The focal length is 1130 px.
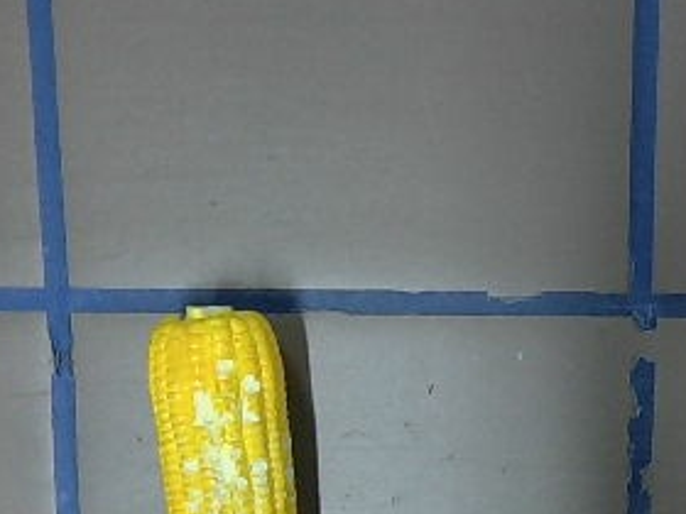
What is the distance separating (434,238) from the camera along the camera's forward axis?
1.511 ft

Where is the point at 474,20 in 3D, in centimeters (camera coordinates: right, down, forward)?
(5.2, -9.2, 45.3)

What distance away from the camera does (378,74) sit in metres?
0.460

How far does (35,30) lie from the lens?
18.91 inches

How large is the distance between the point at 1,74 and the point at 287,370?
163mm

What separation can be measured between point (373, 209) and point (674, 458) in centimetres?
16.1

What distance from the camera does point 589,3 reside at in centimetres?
44.6

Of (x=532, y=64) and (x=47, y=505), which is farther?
(x=47, y=505)

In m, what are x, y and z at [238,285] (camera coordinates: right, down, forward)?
(-0.042, 0.012, 0.474)

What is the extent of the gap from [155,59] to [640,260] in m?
0.209

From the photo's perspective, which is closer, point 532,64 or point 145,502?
point 532,64

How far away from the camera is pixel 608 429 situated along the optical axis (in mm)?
453

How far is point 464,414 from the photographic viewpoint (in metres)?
0.463

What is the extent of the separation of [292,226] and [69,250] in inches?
3.63

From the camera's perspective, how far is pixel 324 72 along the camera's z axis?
1.521 feet

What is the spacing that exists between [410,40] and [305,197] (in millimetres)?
75

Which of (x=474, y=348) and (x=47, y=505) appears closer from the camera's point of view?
(x=474, y=348)

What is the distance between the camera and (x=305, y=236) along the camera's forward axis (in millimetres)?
469

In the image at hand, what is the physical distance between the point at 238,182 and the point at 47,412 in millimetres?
127

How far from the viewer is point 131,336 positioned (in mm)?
482

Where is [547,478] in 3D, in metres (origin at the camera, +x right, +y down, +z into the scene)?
(0.084, 0.092, 0.459)
